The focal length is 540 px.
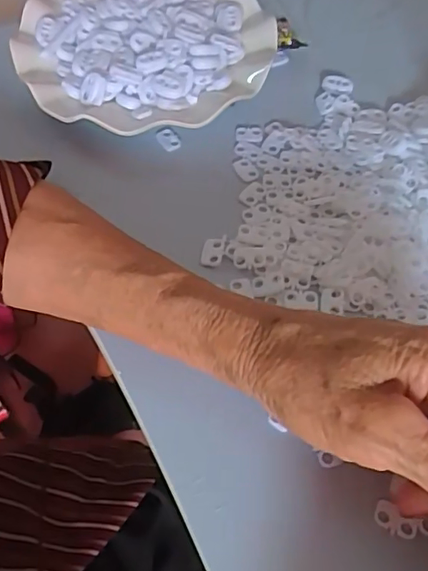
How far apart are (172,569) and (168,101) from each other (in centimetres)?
34.1

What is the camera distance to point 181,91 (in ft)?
1.151

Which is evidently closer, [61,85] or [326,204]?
[326,204]

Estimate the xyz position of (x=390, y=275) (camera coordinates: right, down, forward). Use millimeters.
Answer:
(97, -6, 297)

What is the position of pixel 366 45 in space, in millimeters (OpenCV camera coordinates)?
(120, -188, 416)

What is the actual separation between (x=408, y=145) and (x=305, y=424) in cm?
21.7

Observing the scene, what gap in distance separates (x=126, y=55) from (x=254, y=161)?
0.118 meters

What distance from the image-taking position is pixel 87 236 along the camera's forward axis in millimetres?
261

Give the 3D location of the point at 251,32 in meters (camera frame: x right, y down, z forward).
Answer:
(0.028, -0.184, 0.386)

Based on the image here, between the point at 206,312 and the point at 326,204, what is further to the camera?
the point at 326,204

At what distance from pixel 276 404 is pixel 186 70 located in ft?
0.810

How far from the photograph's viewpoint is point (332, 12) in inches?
17.01

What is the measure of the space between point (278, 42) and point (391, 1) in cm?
12.5

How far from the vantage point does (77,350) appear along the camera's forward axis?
1.091 m

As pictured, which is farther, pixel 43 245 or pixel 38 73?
pixel 38 73

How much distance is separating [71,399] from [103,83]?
30.55 inches

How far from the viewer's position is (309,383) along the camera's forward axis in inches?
7.68

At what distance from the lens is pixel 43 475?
40.7 centimetres

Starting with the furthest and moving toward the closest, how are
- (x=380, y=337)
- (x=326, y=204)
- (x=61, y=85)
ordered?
(x=61, y=85) > (x=326, y=204) > (x=380, y=337)

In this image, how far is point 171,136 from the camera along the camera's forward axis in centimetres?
35.7

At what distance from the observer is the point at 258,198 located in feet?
1.091

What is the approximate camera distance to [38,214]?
10.46 inches

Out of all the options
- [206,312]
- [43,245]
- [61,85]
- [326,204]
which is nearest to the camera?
[206,312]
